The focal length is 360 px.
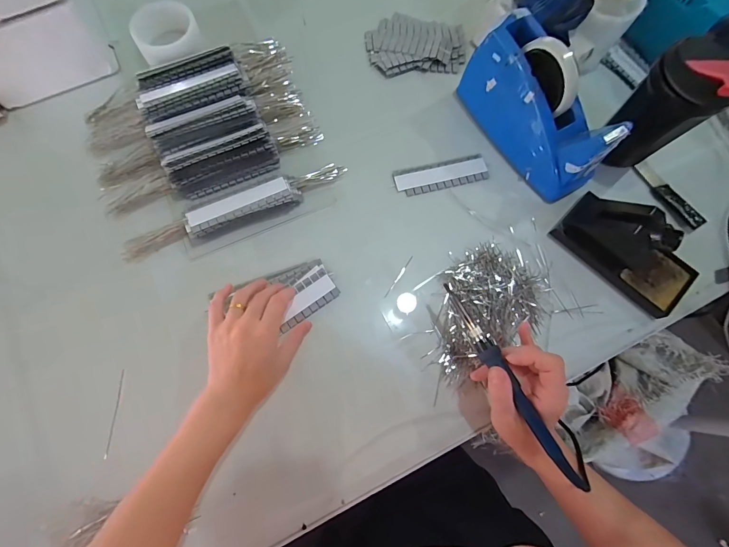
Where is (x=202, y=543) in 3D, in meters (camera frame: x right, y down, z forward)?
(-0.167, 0.277, 0.349)

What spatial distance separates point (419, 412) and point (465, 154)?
1.142 ft

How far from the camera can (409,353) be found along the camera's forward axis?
42.2cm

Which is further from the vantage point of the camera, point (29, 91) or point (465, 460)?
point (29, 91)

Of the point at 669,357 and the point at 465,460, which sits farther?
the point at 669,357

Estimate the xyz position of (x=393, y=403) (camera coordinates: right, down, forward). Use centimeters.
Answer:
(3.2, 14.8, 40.2)

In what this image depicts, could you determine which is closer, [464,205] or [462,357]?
[462,357]

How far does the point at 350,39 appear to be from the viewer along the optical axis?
1.788ft

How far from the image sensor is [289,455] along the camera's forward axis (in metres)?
0.382

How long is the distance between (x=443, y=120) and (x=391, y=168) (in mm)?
113

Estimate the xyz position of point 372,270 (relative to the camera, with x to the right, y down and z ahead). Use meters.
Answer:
(0.008, -0.003, 0.447)

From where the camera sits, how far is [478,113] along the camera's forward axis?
1.662 ft

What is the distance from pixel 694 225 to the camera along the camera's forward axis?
48.2 centimetres

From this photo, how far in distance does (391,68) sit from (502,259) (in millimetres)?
323

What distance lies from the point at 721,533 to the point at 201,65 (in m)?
1.833

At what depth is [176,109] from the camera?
45.7cm

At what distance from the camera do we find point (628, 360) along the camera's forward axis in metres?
0.831

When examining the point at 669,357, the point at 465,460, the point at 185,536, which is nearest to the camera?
the point at 185,536

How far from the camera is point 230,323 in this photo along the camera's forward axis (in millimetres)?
356

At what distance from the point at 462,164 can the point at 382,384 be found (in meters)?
0.315

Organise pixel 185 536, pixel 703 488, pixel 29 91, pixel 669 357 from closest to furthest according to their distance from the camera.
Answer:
pixel 185 536
pixel 29 91
pixel 669 357
pixel 703 488

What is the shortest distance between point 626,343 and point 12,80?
87.0 cm

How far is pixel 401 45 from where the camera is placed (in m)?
0.544
